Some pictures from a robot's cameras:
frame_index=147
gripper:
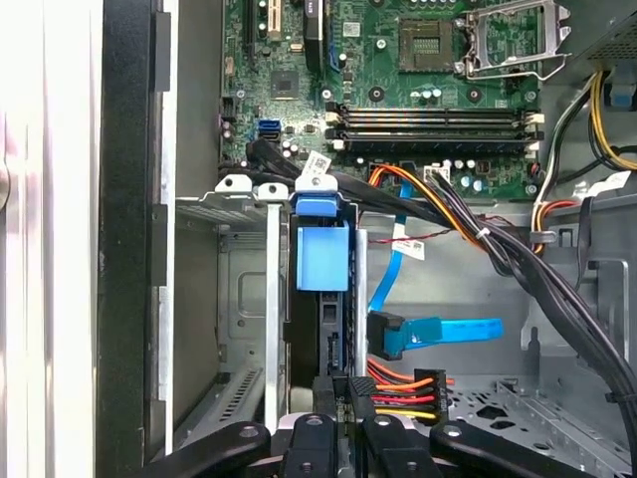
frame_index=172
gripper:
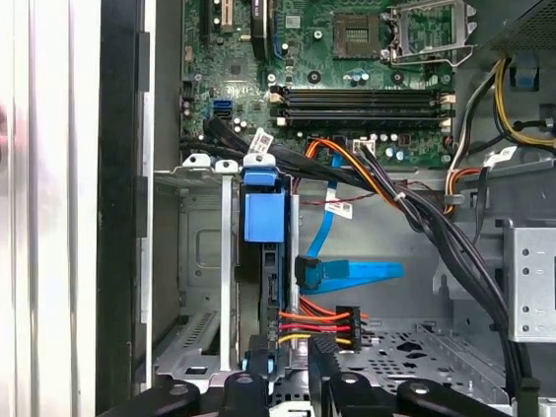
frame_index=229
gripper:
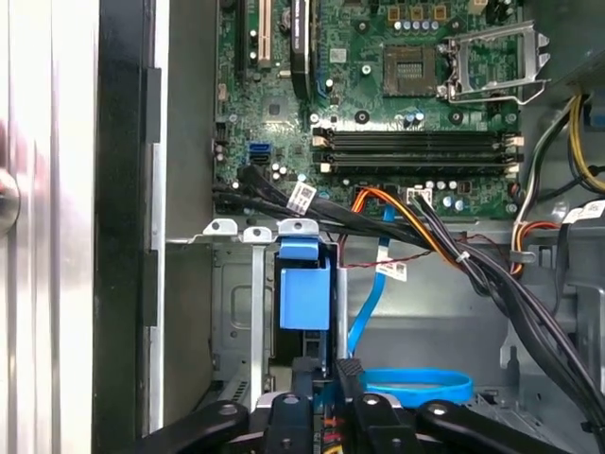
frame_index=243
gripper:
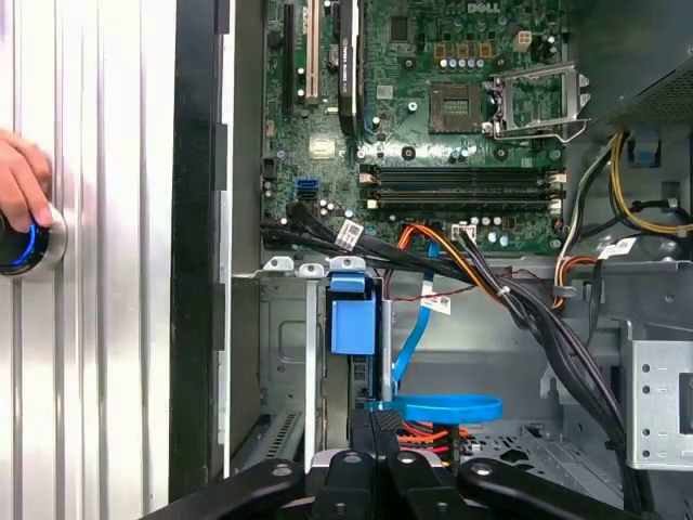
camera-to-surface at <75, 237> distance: 38.7 cm
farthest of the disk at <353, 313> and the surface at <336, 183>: the surface at <336, 183>
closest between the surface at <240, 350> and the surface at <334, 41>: the surface at <240, 350>
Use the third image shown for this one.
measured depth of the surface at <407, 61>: 30.4 cm
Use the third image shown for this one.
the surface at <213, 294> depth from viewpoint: 32.1 cm
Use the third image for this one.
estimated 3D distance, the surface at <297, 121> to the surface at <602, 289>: 23.5 cm
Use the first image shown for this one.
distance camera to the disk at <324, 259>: 16.4 cm
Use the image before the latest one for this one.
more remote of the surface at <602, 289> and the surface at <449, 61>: the surface at <449, 61>
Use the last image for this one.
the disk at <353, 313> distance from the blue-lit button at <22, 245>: 31.1 cm
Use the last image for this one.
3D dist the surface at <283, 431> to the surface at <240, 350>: 6.7 cm
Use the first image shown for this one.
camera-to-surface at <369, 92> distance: 30.6 cm
